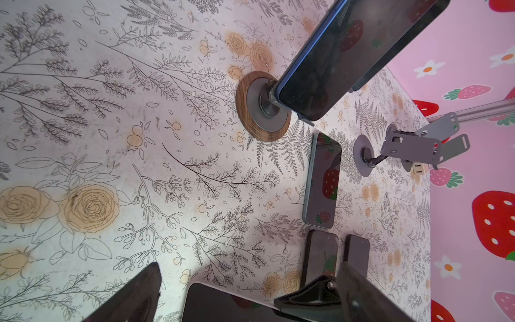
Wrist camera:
If a rail moved the gripper sideways until it reached the dark phone near (320,255), would it carry the gripper left or right in the camera image? Return JSON.
Answer: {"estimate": "right"}
With a gradient filter shading the upper part of the frame, which of the blue-edged phone near (363,30) or the dark phone near (320,255) receives heavier shading? Return JSON.
Answer: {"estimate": "the blue-edged phone"}
After the wrist spins the camera 180 degrees about its viewing axis, where does the grey phone stand near (415,146) appear, right or left? Return JSON.
Answer: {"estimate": "left"}
